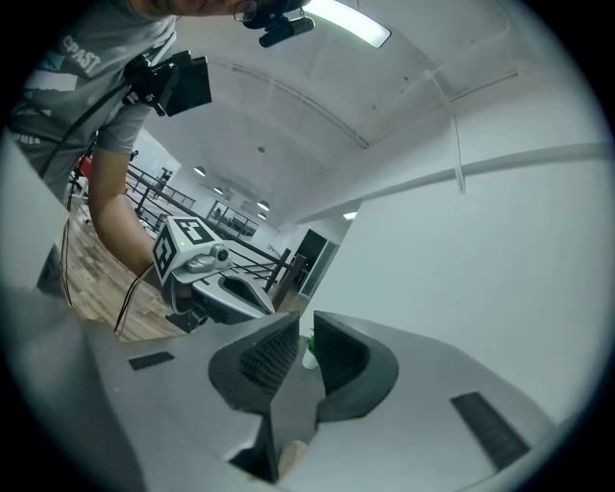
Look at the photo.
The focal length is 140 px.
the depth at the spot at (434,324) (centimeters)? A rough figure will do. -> About 49cm.
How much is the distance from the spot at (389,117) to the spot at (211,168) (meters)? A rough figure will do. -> About 8.40m.
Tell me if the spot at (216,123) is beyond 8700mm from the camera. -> no
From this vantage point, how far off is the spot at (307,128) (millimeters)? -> Roughly 2844mm.
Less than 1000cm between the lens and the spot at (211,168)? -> yes
